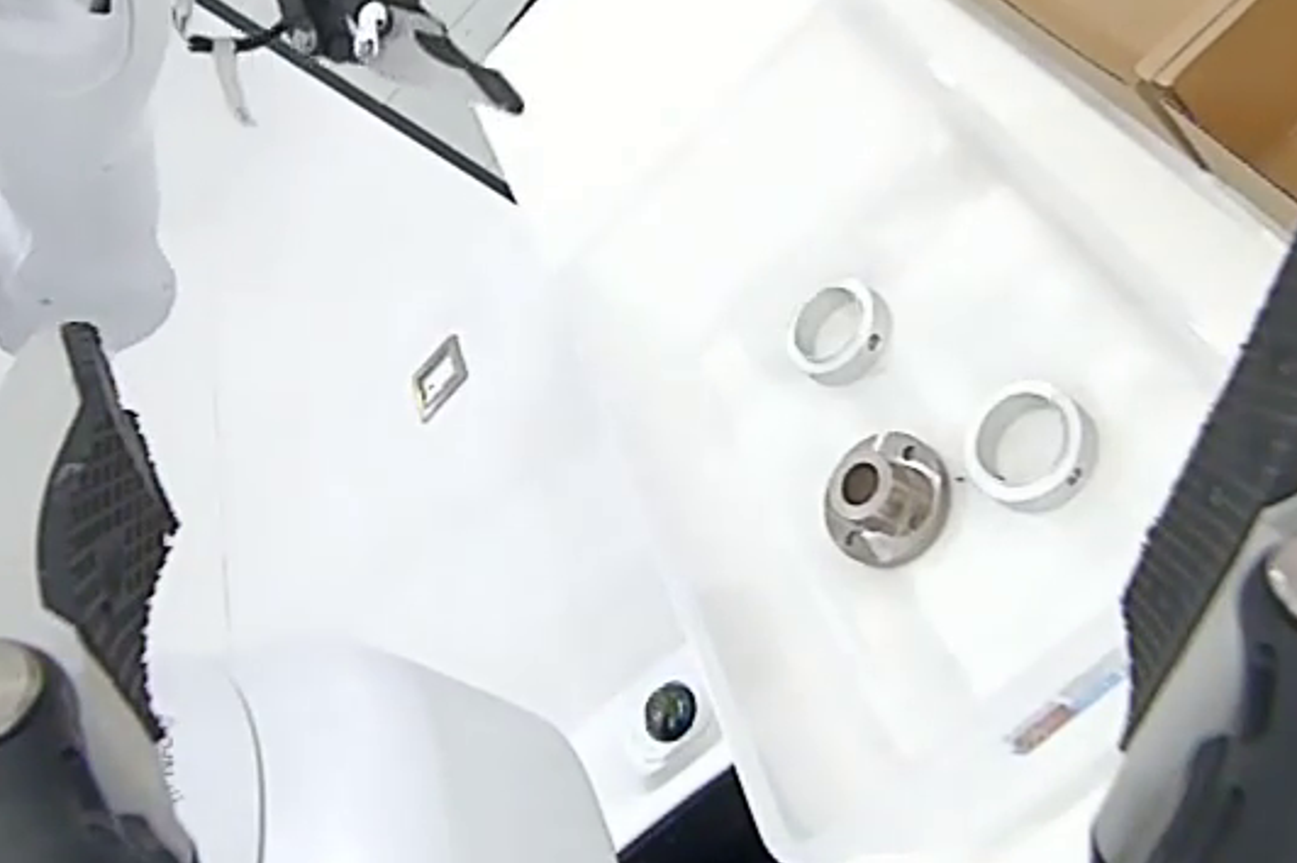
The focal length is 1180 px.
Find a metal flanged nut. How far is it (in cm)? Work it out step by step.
Position in the image: (891, 493)
Edge pixels: (838, 548), (935, 451)
Span in the image = √((935 - 838)² + (548 - 451)²) = 137 px
Physical span ≈ 5.6 cm
Depth = focal length · physical span / span in the image = 1180 · 5.6 / 137 = 48.2 cm
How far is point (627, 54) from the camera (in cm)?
79.6
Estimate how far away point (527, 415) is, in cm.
189.7
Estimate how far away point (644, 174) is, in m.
0.72
